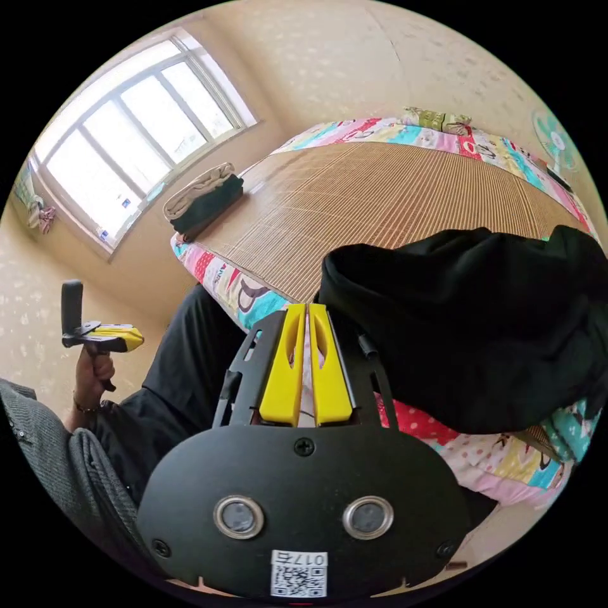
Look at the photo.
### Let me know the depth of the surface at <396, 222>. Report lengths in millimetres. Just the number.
333

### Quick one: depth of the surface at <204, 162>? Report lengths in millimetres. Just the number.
1079

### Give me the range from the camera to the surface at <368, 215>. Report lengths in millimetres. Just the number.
373

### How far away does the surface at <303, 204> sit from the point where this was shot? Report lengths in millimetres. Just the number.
487

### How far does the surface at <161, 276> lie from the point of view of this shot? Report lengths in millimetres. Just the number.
1341

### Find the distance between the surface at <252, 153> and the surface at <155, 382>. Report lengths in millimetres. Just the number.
1949

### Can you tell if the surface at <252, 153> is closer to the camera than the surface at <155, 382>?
no

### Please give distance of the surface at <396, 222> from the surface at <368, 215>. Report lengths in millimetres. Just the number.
72

